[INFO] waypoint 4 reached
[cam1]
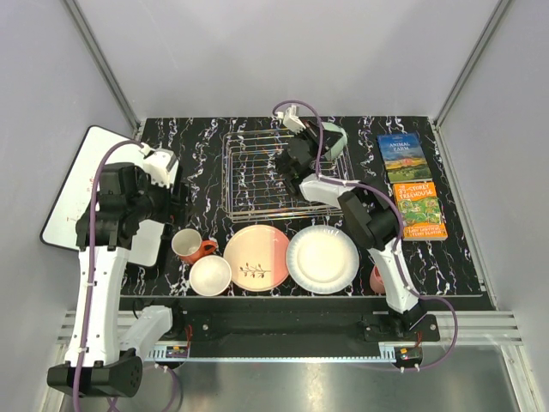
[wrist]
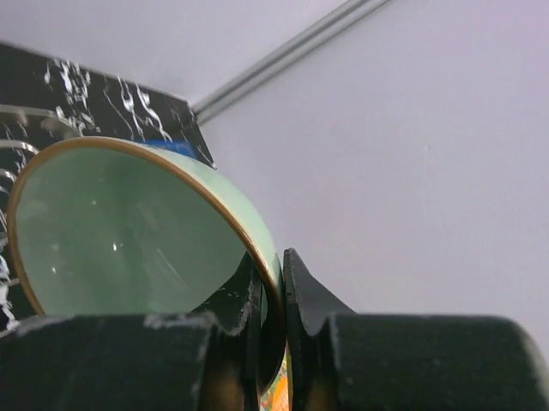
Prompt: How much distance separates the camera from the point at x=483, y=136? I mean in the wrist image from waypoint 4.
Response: Around 50.8 cm

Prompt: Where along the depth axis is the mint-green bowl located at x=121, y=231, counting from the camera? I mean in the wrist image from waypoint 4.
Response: Around 16.9 cm

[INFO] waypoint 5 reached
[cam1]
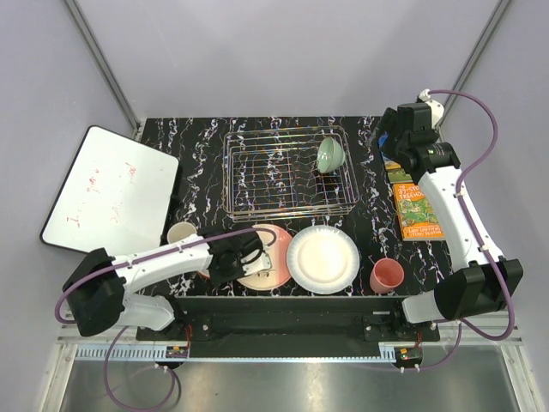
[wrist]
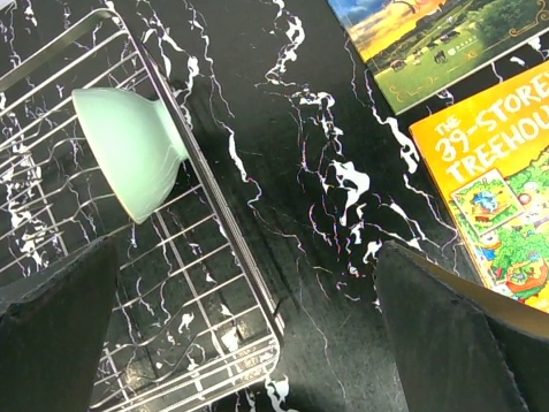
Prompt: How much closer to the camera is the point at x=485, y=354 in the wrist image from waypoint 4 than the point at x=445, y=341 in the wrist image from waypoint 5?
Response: 7.0 cm

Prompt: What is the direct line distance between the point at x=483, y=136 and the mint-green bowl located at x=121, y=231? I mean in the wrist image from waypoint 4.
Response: Around 53.5 cm

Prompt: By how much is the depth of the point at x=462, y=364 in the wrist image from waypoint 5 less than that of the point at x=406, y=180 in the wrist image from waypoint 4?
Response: 46.1 cm

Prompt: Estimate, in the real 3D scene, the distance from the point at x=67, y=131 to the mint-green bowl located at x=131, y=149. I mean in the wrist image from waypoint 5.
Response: Around 20.0 cm

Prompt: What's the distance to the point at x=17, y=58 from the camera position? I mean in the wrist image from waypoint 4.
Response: Around 34.5 cm

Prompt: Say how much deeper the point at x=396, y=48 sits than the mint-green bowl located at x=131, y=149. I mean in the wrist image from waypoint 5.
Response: Around 6.6 cm

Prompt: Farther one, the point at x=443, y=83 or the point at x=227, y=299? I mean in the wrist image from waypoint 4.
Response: The point at x=443, y=83

